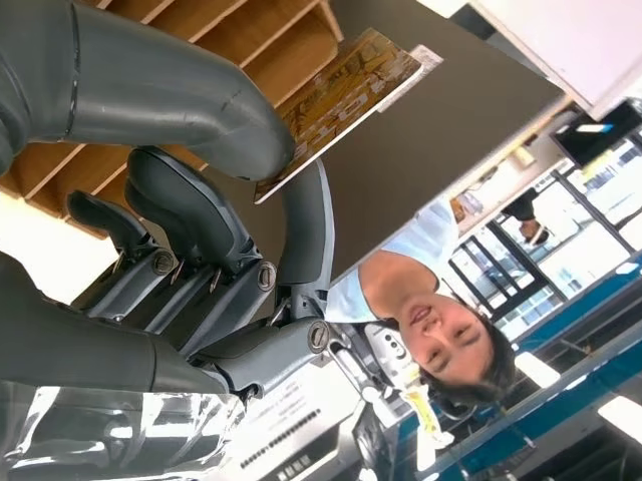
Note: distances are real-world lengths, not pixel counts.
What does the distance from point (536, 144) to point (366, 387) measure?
186.2cm

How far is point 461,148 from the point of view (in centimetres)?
31.4

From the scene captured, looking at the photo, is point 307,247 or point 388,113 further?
point 388,113

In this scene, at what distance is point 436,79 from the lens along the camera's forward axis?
340 mm

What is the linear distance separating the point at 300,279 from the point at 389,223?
18.9cm

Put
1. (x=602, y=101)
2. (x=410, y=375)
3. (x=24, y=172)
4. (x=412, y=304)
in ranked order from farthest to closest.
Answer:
(x=410, y=375)
(x=412, y=304)
(x=602, y=101)
(x=24, y=172)

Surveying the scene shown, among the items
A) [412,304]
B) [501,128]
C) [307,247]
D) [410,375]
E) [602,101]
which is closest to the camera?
[307,247]

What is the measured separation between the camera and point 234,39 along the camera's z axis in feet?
0.786

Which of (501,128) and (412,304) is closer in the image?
(501,128)

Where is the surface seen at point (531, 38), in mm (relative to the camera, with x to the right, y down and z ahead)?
(267, -258, 571)

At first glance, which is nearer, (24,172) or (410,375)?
(24,172)

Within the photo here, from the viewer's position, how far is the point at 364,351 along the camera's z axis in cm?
211.1

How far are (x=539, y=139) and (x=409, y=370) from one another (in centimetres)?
176.3

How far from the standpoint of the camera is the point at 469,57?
0.337 m

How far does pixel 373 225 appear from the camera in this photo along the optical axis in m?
0.320

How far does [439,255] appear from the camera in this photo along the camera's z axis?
0.902 metres

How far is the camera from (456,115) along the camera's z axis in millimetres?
325

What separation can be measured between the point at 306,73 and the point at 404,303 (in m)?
0.684

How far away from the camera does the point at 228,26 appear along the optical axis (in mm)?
240

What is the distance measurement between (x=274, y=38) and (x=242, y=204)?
0.551ft

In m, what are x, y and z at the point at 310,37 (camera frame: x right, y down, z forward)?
(-0.007, -0.122, 0.259)

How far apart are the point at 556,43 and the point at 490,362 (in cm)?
52.6

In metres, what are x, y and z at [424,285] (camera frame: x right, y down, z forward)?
(0.207, 0.090, 0.888)
